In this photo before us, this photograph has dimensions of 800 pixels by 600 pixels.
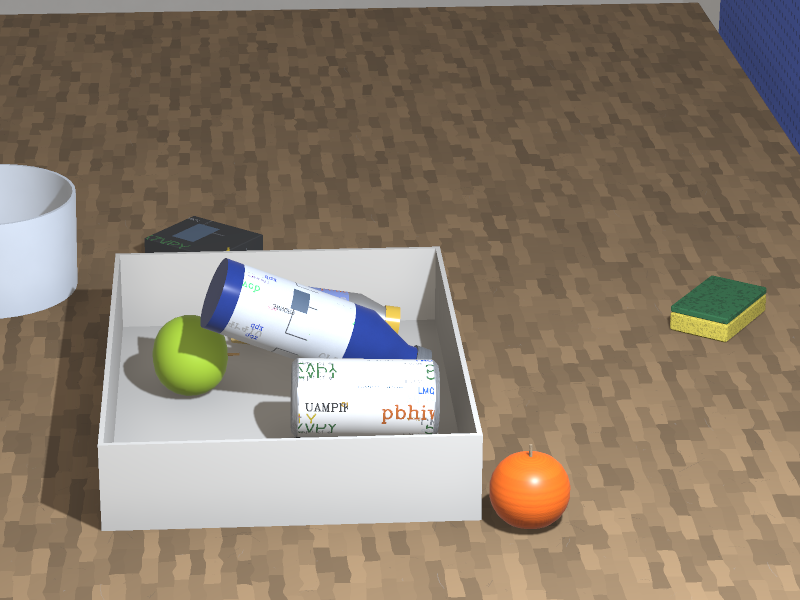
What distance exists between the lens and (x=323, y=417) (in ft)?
6.765

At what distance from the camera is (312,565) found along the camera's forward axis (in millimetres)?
1919

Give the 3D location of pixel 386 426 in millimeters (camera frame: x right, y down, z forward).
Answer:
(-11, 105, 2071)

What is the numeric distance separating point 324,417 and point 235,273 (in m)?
0.144

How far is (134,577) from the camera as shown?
6.235 feet

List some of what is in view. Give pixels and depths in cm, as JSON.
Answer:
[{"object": "can", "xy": [364, 397], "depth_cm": 206.1}]

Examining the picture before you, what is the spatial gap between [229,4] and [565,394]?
2969mm

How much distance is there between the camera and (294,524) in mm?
1978

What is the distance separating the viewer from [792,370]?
2.255 metres

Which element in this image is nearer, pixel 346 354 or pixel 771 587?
pixel 771 587

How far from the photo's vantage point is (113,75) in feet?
9.981

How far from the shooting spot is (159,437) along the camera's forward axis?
6.942 feet

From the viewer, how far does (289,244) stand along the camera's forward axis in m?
2.532

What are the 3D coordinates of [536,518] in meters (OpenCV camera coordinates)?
(0.106, 0.170, 1.948)

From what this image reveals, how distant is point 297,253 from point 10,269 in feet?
0.888

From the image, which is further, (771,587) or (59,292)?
(59,292)

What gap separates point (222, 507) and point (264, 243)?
60.8 cm

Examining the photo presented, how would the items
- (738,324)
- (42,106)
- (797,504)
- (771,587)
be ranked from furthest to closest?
(42,106)
(738,324)
(797,504)
(771,587)
